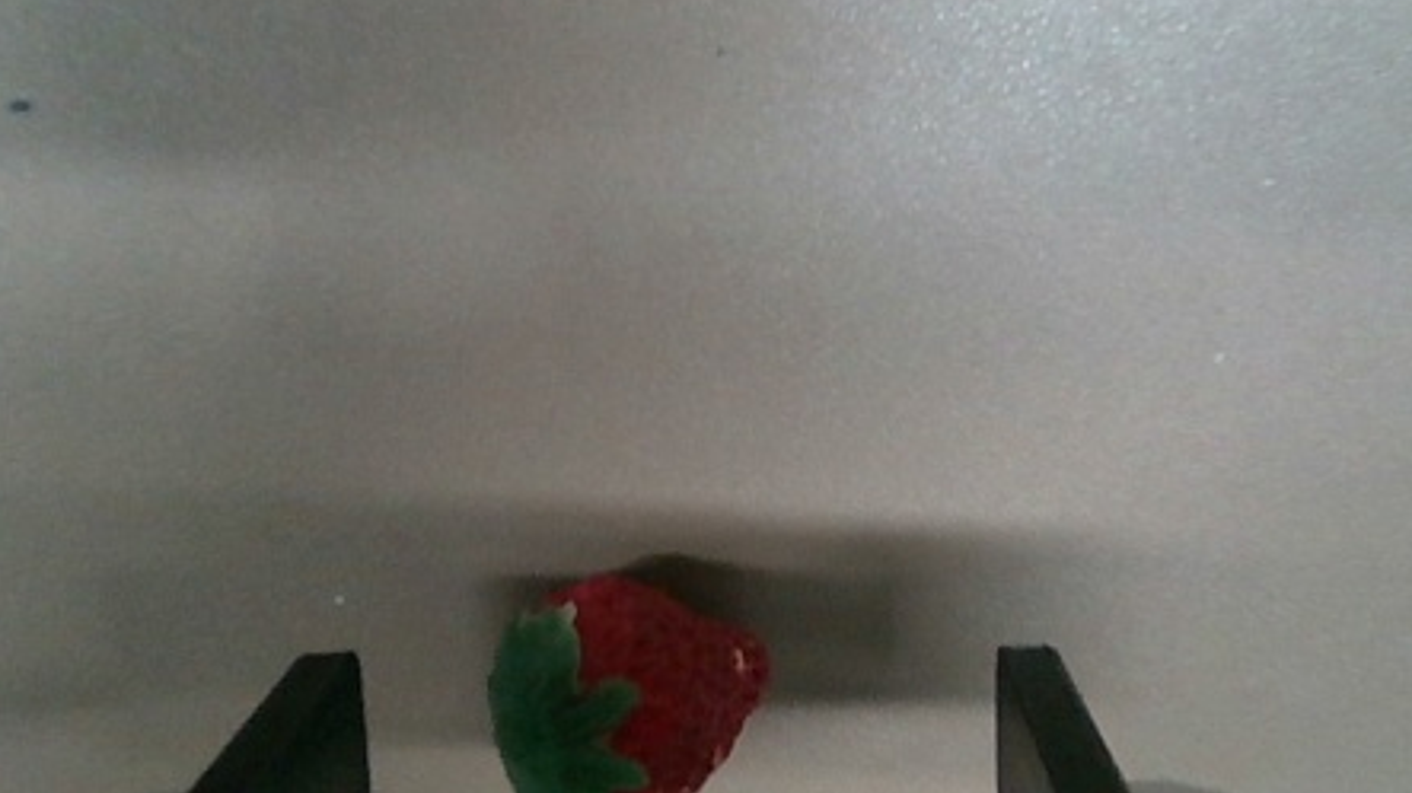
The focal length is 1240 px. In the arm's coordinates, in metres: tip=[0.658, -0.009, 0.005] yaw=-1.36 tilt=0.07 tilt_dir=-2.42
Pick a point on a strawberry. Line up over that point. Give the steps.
Strawberry: at (623, 695)
Going straight down, the gripper lands at: (682, 689)
Gap right in the picture ~ -0.007 m
Gap up in the picture ~ 0.004 m
Picture right, in the arm's axes = (cos(yaw), sin(yaw)) = (cos(-1.36), sin(-1.36)) = (0.209, -0.978)
Picture up, in the arm's axes = (-sin(yaw), cos(yaw)) = (0.978, 0.209)
Move = gap right * picture right + gap up * picture up = -0.007 * (0.209, -0.978) + 0.004 * (0.978, 0.209) = (0.002, 0.008) m
Goal = tip + move = (0.658, -0.009) + (0.002, 0.008) = (0.660, -0.001) m
Distance to move = sqrt(0.002**2 + 0.008**2) = 0.008 m
Lined up before the move (within 0.02 m)? 0.008 < 0.02, so yes
